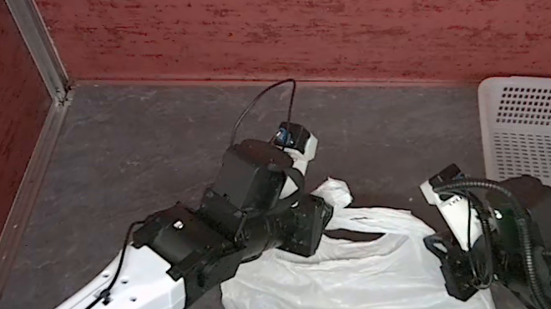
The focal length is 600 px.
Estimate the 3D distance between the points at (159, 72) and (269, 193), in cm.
74.4
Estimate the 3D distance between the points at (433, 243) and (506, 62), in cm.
60.3
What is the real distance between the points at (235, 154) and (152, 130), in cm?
63.8
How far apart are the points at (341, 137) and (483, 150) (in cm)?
27.9
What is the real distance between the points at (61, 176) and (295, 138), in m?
0.600
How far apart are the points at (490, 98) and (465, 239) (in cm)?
49.2
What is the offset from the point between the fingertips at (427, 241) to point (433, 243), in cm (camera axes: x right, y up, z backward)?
0.4, 0.2, 2.5
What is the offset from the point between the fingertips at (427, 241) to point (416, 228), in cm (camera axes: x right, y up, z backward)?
-1.6, 1.9, 1.2
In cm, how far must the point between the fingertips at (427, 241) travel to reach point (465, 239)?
11.2
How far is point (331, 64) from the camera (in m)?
1.239
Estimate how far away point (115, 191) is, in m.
1.073
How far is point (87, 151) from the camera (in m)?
1.134
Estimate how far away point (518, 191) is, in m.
0.598
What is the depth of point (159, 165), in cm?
111.2
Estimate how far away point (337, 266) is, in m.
0.803
